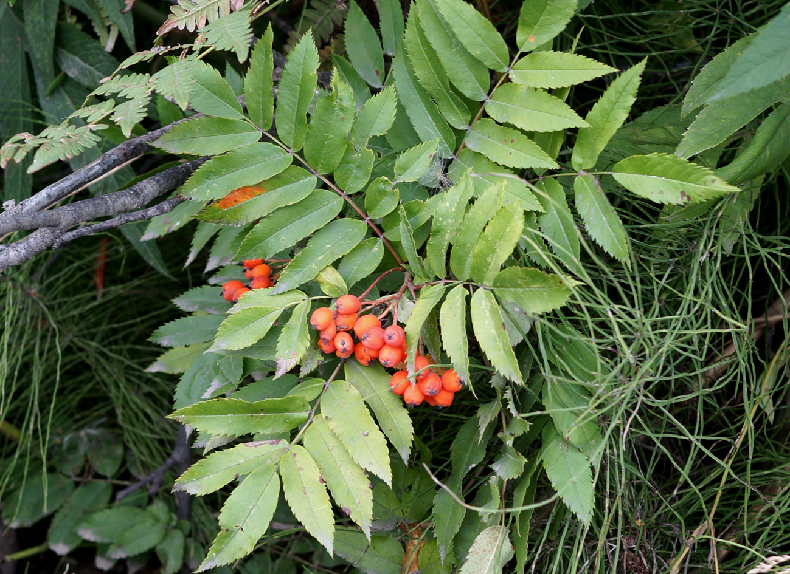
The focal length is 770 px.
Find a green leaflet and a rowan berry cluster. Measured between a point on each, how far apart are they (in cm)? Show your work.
Green leaflet: at (245, 415), depth ≈ 33.4 cm
Rowan berry cluster: at (381, 351), depth ≈ 32.4 cm
Difference in the image plane ≈ 6.6 cm
Depth difference = 33.4 - 32.4 = 1.0 cm
Distance = √(difference in the image plane² + depth difference²) = √(6.6² + 1.0²) = 6.7 cm
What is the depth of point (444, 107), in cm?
36.0
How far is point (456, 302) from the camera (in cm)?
32.0
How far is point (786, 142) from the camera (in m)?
0.339
